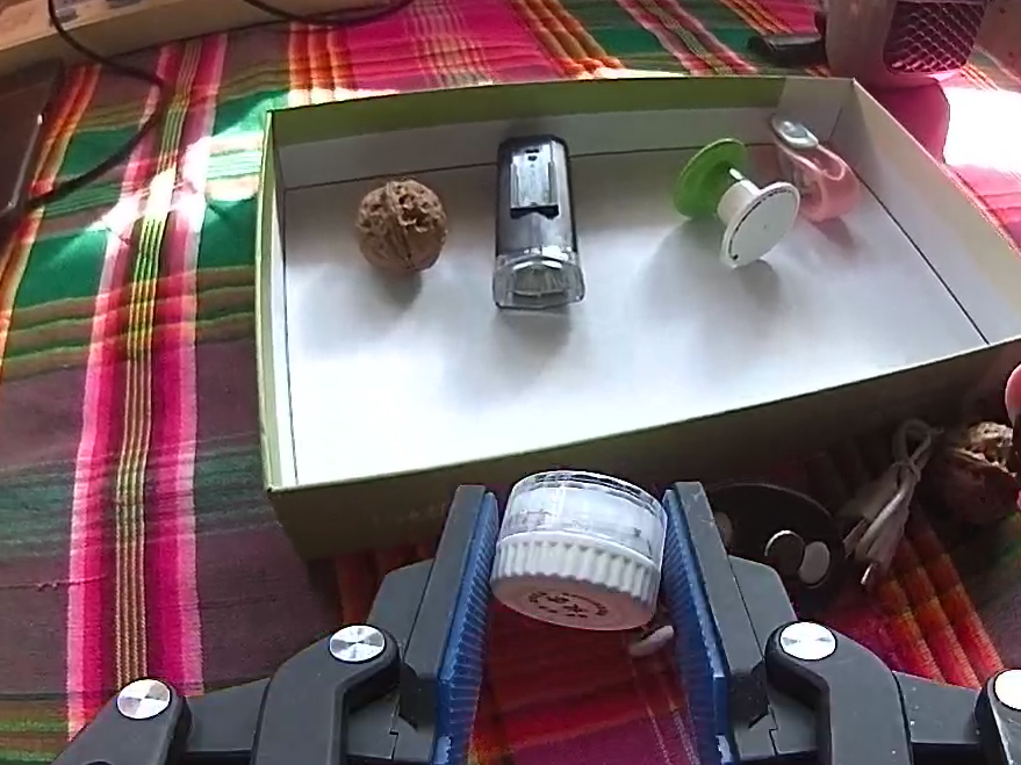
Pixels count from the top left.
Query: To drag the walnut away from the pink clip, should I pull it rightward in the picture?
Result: No.
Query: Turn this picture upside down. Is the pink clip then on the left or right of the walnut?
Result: Left.
